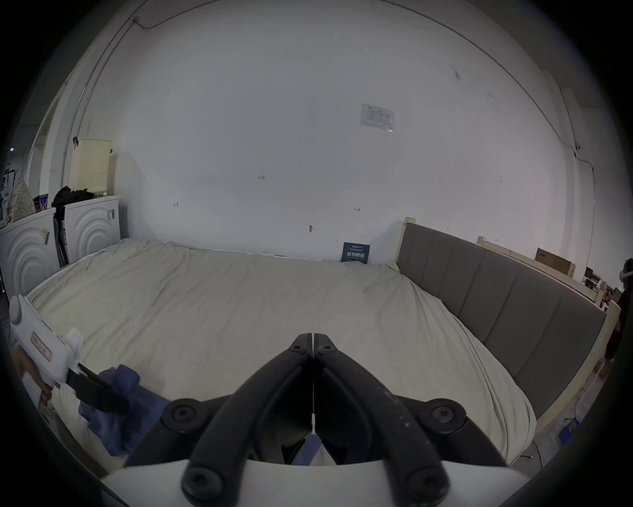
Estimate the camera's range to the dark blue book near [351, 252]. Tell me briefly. It's roughly 120.0 cm from the lens.
